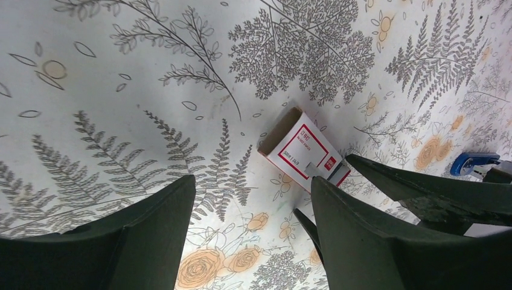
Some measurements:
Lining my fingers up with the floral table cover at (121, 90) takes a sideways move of 61 mm to the left.
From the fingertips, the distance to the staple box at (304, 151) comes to 55 mm.
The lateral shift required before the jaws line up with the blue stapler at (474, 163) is 326 mm to the right.
